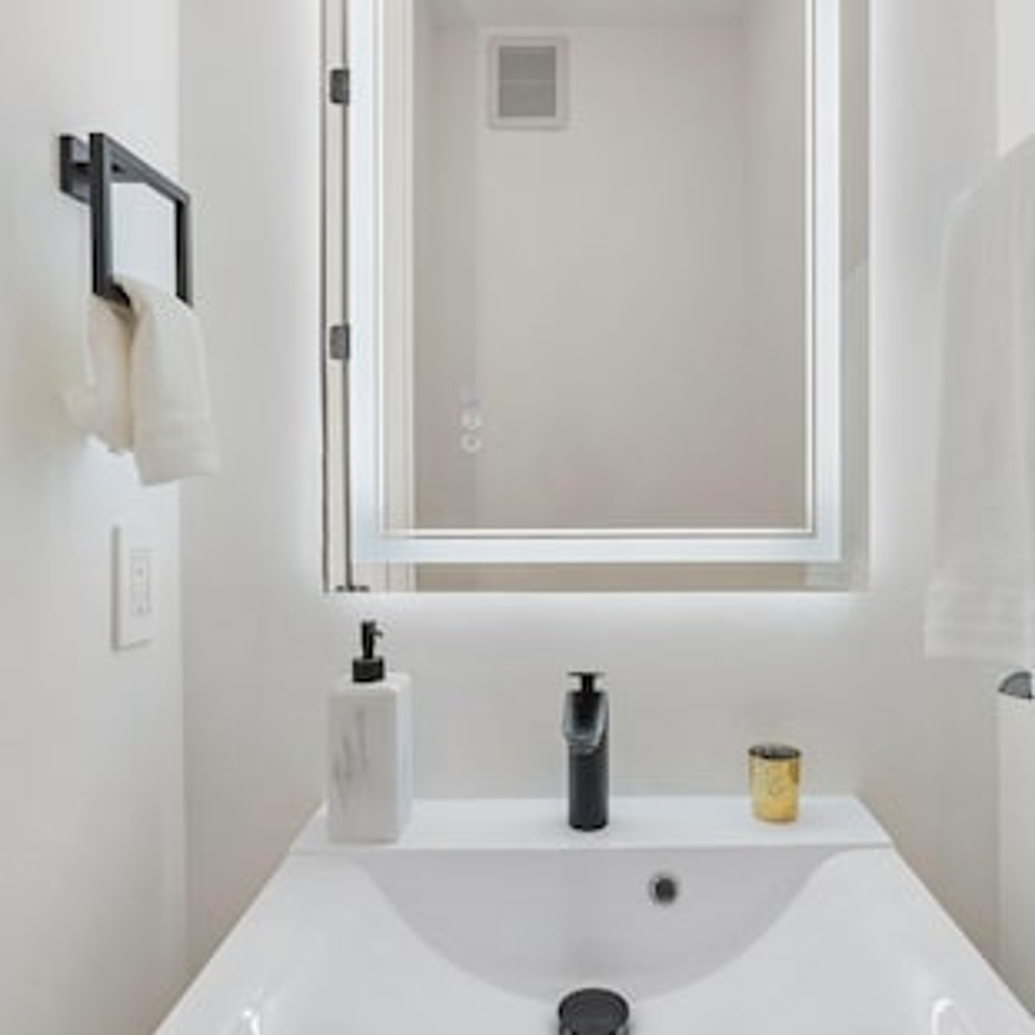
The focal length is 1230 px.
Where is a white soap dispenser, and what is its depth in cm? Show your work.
Pixel: (371, 750)
Edges: (367, 840), (371, 623)
Span in the image = √((371 − 367)² + (840 − 623)²) = 217 px
Real span ≈ 20.3 cm
Depth = focal length × real span ÷ span in the image = 1230 × 20.3 ÷ 217 = 115.1 cm
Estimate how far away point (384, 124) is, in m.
1.286
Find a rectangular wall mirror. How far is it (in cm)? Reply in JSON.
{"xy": [590, 234], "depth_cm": 128.0}
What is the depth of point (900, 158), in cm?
129.0
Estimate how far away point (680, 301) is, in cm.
128.4
